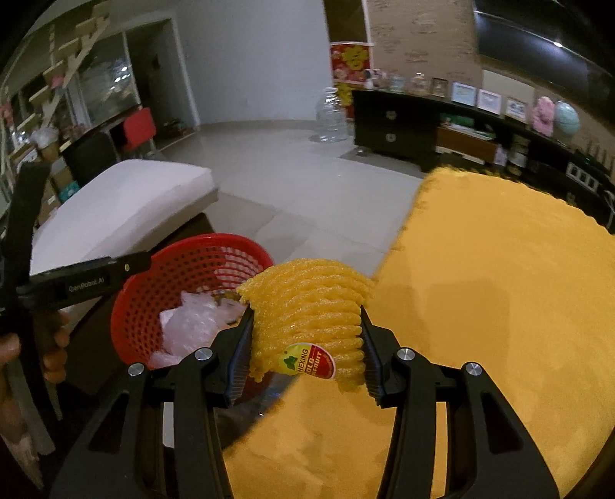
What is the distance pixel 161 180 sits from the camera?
1.466 ft

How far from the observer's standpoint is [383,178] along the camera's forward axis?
1.172 metres

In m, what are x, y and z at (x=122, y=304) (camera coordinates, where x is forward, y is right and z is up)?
(0.226, -0.228, -0.064)

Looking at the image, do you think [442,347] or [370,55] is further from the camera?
[370,55]

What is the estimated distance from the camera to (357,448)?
0.403ft

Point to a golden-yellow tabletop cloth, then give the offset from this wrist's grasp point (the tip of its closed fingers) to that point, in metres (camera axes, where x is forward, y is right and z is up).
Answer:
(499, 288), offset (0.066, 0.212, -0.003)

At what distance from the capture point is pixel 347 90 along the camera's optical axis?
4.944 feet

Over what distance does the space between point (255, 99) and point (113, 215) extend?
237.4 cm

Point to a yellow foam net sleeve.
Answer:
(307,307)

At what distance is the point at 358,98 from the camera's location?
1.127m

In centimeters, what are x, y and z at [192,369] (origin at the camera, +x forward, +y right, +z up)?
(6.5, -3.8, -3.9)

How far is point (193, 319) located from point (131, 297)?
118 millimetres

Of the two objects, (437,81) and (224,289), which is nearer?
(224,289)

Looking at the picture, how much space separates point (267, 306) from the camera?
0.105 meters

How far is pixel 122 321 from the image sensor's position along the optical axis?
0.696 ft

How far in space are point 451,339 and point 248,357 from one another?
17.5 centimetres

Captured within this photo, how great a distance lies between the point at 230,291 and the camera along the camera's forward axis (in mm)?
341

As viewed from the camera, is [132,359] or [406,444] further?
[132,359]

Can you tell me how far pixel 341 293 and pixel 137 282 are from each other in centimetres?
28.7
